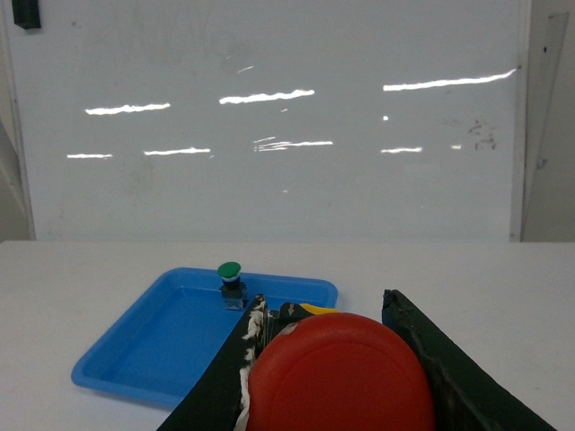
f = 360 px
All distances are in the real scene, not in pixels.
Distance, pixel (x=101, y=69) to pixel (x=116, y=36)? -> approx. 8.0 centimeters
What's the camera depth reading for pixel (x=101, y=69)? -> approx. 81.4 centimeters
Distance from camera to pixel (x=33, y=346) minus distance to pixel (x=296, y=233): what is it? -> approx. -22.3 centimeters
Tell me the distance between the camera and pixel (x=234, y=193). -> approx. 79.0 centimeters
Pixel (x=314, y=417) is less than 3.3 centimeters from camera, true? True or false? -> false
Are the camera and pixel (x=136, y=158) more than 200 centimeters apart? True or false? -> false
